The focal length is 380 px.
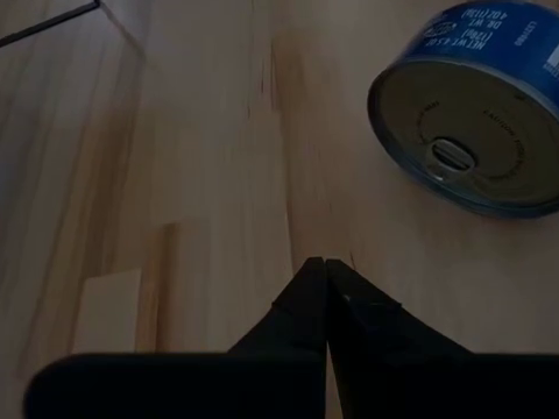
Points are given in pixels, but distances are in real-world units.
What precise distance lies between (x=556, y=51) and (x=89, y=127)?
0.991 ft

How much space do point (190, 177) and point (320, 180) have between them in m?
0.087

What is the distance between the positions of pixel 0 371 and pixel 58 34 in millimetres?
320

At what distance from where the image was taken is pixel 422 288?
0.553 ft

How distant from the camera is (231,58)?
0.927 ft

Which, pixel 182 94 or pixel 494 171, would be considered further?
pixel 182 94

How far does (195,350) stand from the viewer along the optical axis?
198 millimetres

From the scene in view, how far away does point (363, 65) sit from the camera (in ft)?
0.779

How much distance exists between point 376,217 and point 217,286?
0.092m

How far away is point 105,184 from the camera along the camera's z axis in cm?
26.7

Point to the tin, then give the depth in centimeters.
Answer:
[496, 107], 12.0 centimeters

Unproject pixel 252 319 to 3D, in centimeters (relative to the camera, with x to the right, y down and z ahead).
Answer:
(-1.3, 5.5, 18.9)

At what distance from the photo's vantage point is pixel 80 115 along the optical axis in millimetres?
312

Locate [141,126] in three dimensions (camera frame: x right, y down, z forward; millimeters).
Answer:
(-101, -61, 282)

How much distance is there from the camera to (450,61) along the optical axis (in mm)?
118

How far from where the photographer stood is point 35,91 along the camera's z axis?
352 mm

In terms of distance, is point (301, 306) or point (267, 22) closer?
point (301, 306)

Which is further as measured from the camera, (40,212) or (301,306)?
(40,212)
